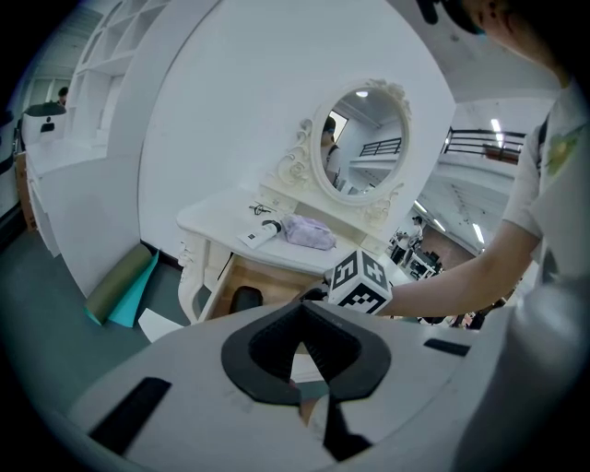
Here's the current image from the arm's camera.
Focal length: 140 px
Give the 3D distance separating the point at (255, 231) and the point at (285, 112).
58 cm.
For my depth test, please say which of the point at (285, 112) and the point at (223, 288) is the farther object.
The point at (285, 112).
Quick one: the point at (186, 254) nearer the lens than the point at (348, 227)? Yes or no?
Yes.
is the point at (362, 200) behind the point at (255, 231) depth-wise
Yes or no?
Yes.
